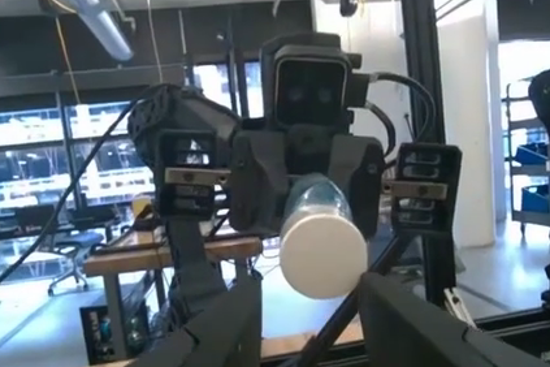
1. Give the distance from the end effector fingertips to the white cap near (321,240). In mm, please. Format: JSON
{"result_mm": 13}
